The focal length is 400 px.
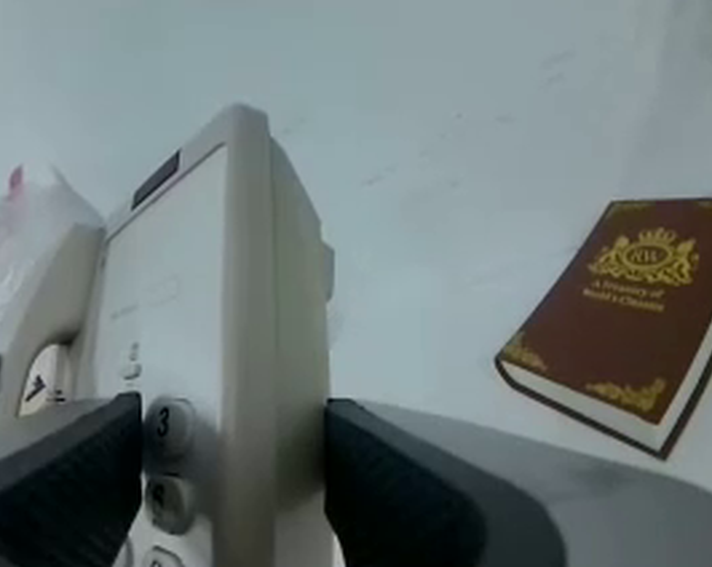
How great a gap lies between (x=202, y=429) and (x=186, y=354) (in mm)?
20

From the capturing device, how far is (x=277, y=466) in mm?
98

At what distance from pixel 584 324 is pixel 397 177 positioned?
10.46 inches

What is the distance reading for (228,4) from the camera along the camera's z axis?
0.399m

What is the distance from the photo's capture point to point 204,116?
519 millimetres

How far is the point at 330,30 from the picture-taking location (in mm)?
398

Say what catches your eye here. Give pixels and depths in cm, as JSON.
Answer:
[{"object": "desk telephone", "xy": [223, 418], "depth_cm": 9.4}]

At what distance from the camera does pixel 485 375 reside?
447mm

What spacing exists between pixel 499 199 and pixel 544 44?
0.578 feet

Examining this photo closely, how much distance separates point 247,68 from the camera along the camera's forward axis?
0.453m

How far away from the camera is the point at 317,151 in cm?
50.5

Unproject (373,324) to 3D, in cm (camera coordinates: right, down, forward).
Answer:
(2.7, 6.2, 62.6)

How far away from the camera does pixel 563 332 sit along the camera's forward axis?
0.349 m

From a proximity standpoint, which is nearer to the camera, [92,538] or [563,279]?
[92,538]

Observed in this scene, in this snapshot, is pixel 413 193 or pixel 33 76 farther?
pixel 33 76

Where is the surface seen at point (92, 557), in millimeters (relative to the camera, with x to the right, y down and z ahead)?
(-60, 73, 81)

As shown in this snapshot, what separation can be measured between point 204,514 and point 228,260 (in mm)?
65

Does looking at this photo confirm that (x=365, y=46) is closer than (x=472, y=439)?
No
